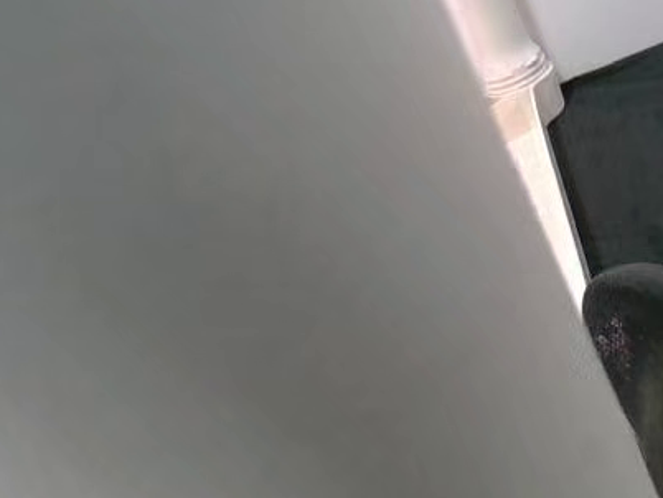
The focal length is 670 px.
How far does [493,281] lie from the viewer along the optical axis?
0.195 feet

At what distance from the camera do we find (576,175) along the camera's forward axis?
38.6cm

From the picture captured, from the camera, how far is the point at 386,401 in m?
0.052

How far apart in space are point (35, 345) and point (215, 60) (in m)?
0.026

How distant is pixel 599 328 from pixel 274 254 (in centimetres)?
5.2

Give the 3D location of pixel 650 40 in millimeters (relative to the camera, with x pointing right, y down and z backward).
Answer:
(239, -157, -469)

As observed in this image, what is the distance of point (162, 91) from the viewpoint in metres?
0.046

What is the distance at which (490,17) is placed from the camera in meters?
0.475

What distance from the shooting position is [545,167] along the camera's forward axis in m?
0.389

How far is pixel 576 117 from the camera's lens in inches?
17.37

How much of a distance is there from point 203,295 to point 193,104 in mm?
14

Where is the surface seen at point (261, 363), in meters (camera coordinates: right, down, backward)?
(-0.005, 0.009, -0.051)

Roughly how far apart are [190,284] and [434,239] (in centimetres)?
2.0

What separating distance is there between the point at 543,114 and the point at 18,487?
1.448ft

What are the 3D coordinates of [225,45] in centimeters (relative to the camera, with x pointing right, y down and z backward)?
(-0.7, -1.4, -4.7)

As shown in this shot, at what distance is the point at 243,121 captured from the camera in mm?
48

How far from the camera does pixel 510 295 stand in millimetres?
61
